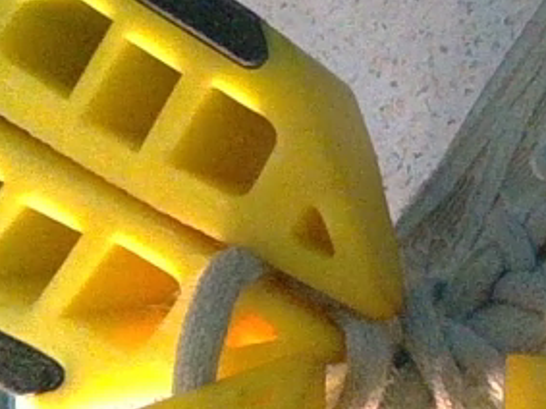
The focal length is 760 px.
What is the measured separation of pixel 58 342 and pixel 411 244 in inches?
2.68

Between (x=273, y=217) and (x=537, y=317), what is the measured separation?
0.04 meters

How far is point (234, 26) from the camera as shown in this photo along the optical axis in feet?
0.29

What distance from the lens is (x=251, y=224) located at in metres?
0.09

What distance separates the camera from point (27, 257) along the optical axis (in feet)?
0.33

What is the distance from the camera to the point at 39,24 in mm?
92

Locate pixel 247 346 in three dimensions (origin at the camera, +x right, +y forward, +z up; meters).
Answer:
(-0.003, 0.096, -0.017)

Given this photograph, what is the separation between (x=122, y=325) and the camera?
0.328ft

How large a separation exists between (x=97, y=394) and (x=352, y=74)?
0.566 feet

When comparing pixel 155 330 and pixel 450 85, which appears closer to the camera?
pixel 155 330

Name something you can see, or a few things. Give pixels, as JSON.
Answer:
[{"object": "lace", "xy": [209, 309]}, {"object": "knotted laces", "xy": [446, 317]}]

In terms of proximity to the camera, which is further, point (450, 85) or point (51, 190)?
point (450, 85)

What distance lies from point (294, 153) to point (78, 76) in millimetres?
29

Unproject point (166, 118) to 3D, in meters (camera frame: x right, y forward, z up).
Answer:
(-0.012, 0.091, 0.010)

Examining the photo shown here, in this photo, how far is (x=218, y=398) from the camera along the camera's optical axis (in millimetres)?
83

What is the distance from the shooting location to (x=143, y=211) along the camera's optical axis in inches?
3.73

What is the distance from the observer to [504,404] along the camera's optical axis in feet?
0.30
